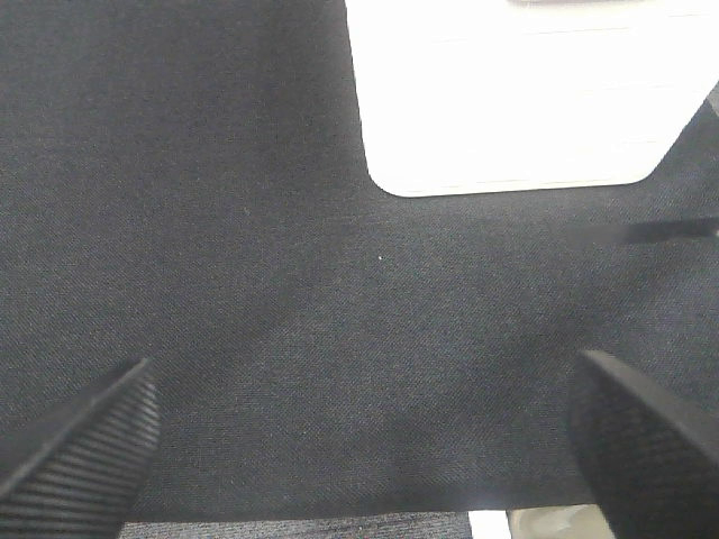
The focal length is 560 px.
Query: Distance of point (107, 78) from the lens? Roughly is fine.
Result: Estimated at 51 cm.
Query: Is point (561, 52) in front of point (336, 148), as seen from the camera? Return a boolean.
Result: True
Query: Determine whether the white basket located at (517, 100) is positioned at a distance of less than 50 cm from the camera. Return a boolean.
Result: True
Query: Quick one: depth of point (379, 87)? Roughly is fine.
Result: 33 cm from the camera.
